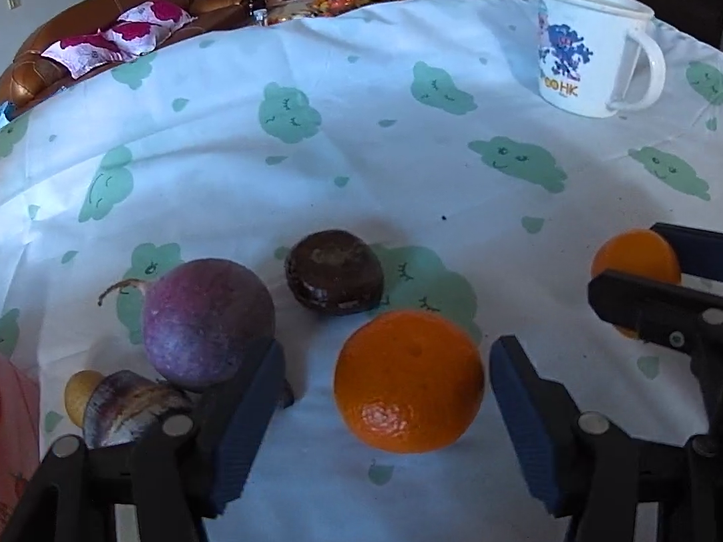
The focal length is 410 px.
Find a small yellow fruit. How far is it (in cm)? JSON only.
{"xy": [81, 384], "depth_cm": 11.8}
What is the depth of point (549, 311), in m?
0.16
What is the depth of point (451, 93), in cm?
31.6
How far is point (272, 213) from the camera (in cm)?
21.4
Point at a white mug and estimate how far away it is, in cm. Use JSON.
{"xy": [593, 32], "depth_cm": 23.6}
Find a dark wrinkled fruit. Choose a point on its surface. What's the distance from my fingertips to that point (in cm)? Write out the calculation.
Where the fingertips would meet: at (386, 346), depth ~ 13.1 cm
Dark wrinkled fruit: at (333, 273), depth ~ 15.6 cm
Forward = object depth - fingertip depth = 15.6 - 13.1 = 2.5 cm
Right of the fingertips ~ -2.0 cm
Down from the fingertips ~ -2.2 cm
Total distance = sqrt(forward**2 + right**2 + down**2) = sqrt(2.5**2 + (-2.0)**2 + (-2.2)**2) = 3.9 cm
